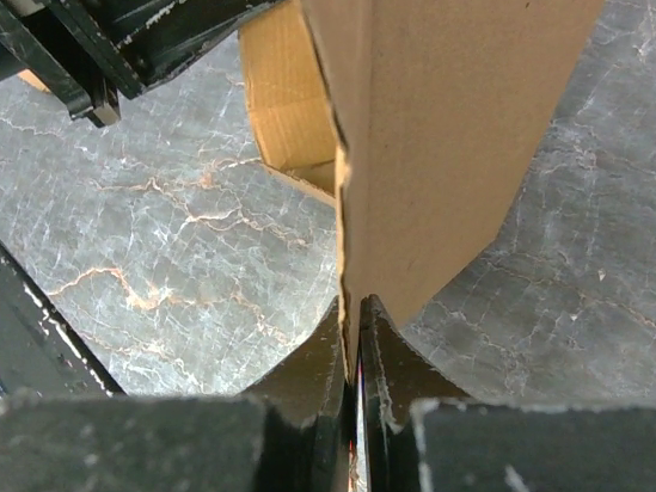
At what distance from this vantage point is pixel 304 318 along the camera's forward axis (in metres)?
0.293

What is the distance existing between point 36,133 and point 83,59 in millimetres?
264

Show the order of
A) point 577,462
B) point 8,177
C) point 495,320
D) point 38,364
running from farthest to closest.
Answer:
1. point 8,177
2. point 38,364
3. point 495,320
4. point 577,462

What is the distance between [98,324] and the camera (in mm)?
352

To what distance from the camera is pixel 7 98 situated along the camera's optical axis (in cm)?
45.8

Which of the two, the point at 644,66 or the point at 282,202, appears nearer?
the point at 644,66

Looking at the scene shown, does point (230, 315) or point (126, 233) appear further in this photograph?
point (126, 233)

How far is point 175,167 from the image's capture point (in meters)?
0.362

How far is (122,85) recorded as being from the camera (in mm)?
217

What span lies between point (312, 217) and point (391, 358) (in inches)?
8.58

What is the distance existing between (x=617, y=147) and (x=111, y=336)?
320 mm

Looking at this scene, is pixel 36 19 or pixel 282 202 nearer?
pixel 36 19

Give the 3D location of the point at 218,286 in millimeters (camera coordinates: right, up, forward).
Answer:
(-67, -25, 322)

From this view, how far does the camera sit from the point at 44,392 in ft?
1.160

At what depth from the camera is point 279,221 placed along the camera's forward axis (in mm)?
317

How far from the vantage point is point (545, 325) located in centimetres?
24.2

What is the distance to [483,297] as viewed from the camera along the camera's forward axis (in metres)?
0.257

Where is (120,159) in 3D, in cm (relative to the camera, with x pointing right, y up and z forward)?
(-15.0, 6.3, 38.5)

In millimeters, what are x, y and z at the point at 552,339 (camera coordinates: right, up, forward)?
(107, -45, 239)

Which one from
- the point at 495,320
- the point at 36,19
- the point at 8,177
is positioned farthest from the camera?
the point at 8,177

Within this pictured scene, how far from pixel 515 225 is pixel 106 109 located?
7.65 inches

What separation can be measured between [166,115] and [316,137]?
0.538 feet

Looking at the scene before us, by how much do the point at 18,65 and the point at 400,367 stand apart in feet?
0.630
